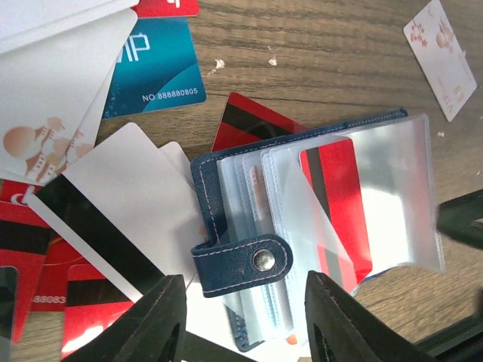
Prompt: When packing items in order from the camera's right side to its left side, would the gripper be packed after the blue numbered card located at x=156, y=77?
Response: no

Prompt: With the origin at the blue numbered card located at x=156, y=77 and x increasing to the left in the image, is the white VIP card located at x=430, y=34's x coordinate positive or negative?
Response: negative

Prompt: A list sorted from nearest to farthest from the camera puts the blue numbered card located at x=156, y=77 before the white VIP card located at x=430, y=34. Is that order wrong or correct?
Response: correct

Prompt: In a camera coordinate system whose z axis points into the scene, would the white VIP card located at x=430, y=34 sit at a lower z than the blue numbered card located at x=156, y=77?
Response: no

